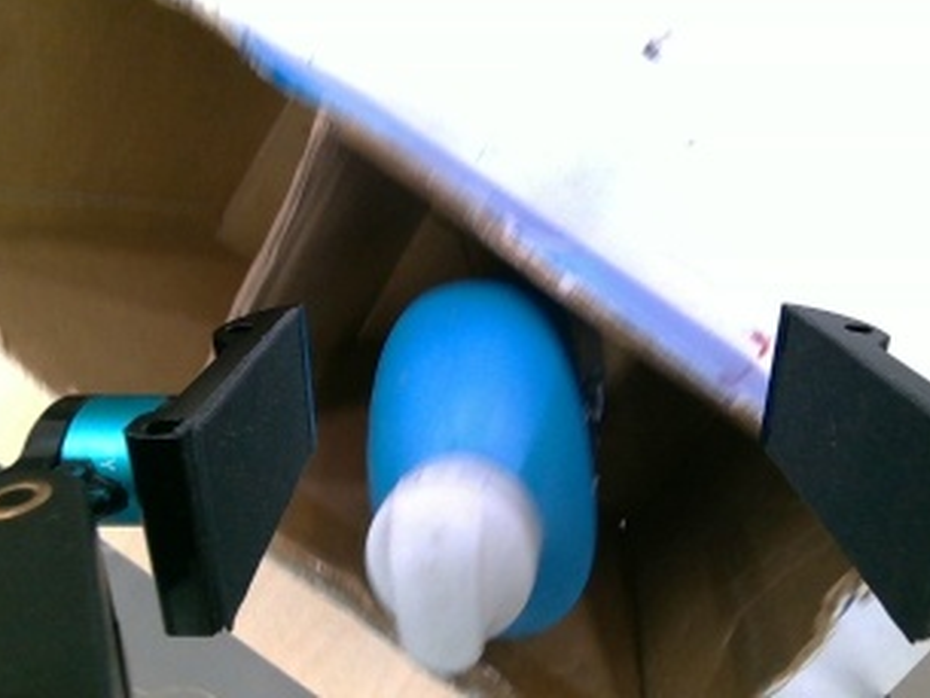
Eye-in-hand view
Can the hand, opened 2 centimeters, get around the white cap? Yes or no? No.
In terms of distance to the camera, which is greater: the box or the white cap? Answer in a sentence. The box is more distant.
